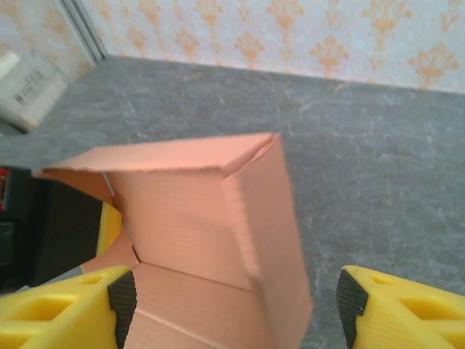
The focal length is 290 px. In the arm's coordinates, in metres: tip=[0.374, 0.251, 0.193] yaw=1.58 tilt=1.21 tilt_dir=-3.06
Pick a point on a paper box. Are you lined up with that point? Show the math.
Paper box: at (204, 203)
Going straight down, the gripper lands at: (250, 310)
Offset right in the picture ~ -0.024 m
Offset up in the picture ~ 0.058 m
Picture right, in the arm's axes = (cos(yaw), sin(yaw)) = (cos(1.58), sin(1.58)) = (-0.009, 1.000)
Picture up, in the arm's axes = (-sin(yaw), cos(yaw)) = (-1.000, -0.009)
Move = offset right * picture right + offset up * picture up = -0.024 * (-0.009, 1.000) + 0.058 * (-1.000, -0.009) = (-0.058, -0.025) m
Goal = tip + move = (0.374, 0.251) + (-0.058, -0.025) = (0.316, 0.226) m
Distance to move = sqrt((-0.058)**2 + (-0.025)**2) = 0.063 m
Lined up (within 0.02 m)? 0.063 >= 0.02, so no
